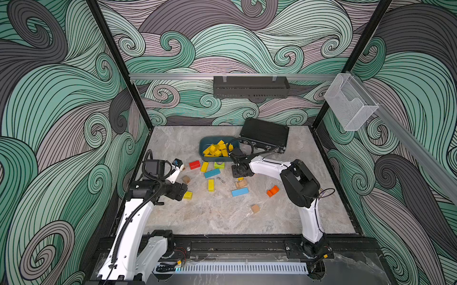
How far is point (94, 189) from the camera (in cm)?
74.0
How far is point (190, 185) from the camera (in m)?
0.950
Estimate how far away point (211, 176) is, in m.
0.982
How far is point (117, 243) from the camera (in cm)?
41.1
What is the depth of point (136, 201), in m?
0.478
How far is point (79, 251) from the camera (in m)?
0.671
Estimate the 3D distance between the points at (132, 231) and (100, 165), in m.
0.504
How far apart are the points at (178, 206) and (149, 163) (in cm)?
39.6
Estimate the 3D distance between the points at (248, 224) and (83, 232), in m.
0.687
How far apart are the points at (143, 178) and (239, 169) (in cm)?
41.7
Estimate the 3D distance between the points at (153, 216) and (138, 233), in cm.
44.6
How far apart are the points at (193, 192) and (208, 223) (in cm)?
17.4
